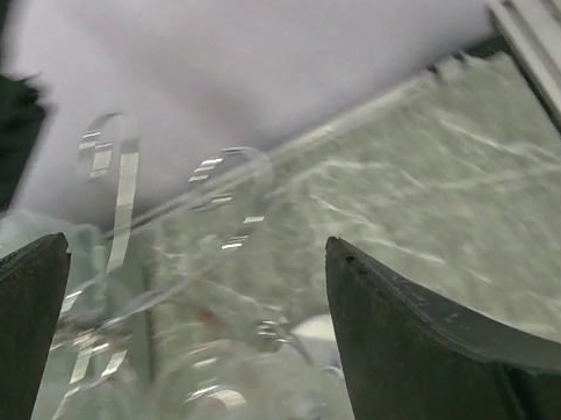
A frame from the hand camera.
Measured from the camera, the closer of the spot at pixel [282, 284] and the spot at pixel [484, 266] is the spot at pixel [484, 266].
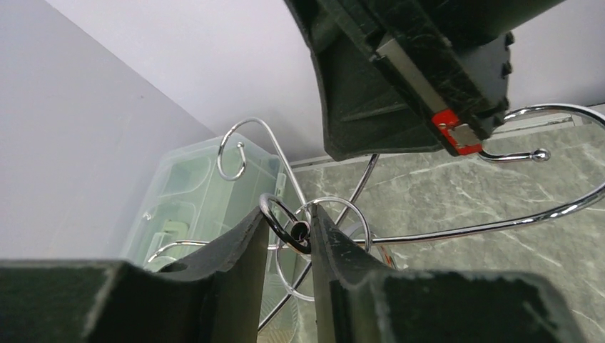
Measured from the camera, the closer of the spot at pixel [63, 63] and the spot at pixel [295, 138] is the spot at pixel [63, 63].
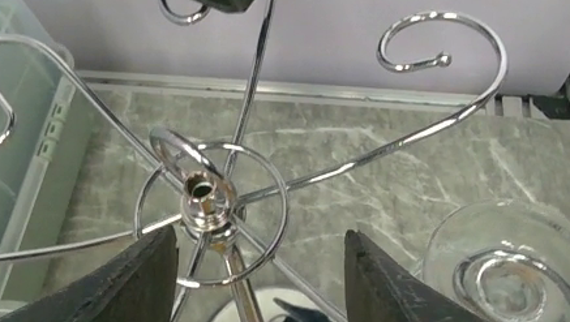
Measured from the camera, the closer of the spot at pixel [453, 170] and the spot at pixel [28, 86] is the spot at pixel [28, 86].
